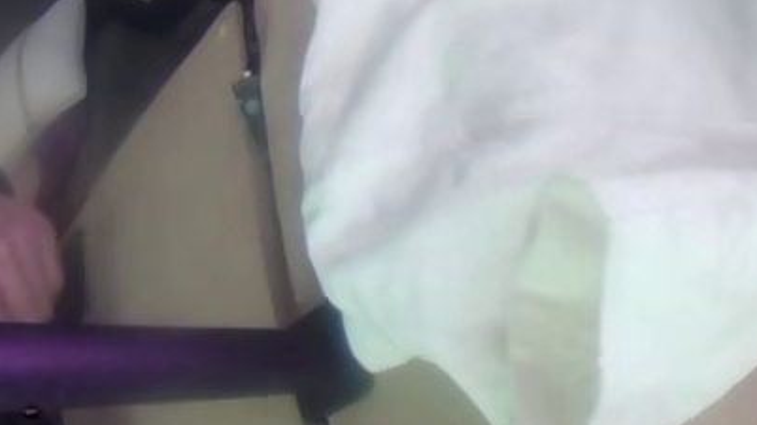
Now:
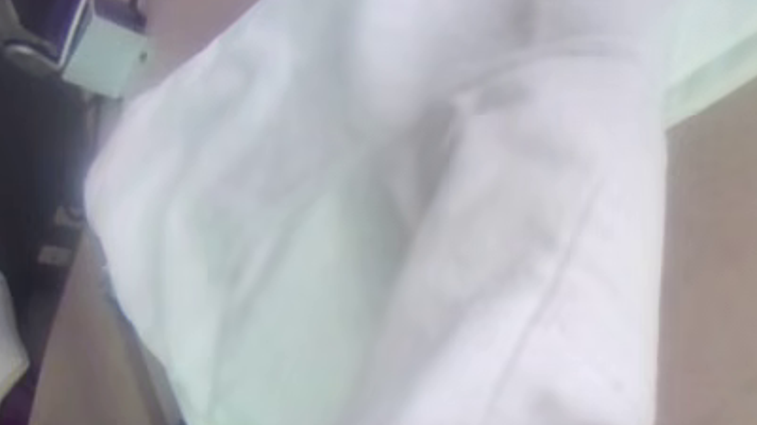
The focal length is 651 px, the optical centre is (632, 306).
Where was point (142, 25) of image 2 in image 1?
out of view
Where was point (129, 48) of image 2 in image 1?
out of view
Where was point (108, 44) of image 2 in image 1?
out of view
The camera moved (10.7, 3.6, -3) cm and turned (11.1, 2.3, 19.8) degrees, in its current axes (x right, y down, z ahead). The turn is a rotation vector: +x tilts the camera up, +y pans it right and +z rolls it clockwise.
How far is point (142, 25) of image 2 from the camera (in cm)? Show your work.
Same point in image 1: out of view, so can't triangulate
Depth by eye ≈ 36.3 cm
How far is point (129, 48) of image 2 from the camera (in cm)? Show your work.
Same point in image 1: out of view, so can't triangulate
Depth by eye ≈ 34.9 cm
